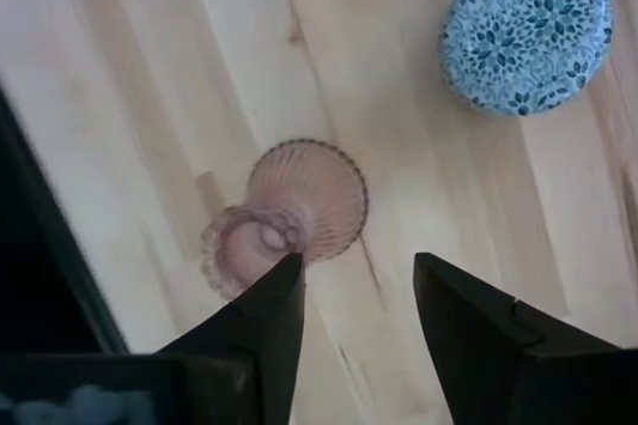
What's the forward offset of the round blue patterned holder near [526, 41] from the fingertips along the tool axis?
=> 2.5 inches.
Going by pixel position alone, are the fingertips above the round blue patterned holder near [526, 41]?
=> No.
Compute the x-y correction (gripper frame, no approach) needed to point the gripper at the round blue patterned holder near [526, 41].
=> 2.5 inches right; 2.5 inches up.
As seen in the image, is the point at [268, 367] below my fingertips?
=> Yes.
